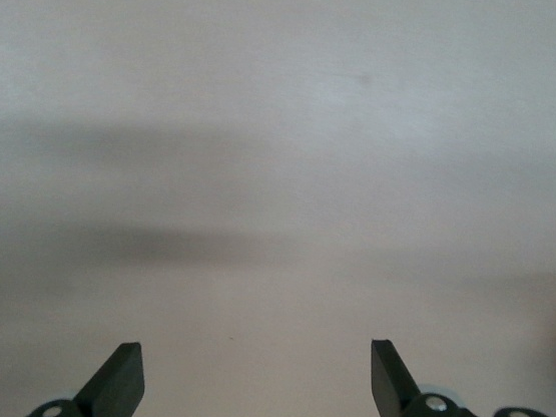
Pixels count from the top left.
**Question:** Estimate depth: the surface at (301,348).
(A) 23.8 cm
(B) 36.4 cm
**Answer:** B

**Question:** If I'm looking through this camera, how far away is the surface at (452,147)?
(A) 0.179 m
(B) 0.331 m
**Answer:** B

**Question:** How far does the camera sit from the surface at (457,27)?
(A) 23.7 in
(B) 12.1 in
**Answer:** B

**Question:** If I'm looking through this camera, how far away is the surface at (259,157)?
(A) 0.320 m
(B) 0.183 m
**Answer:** A

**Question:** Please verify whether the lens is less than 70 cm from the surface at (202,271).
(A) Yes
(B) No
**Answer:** A

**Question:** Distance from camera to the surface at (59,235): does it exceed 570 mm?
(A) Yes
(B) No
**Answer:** B

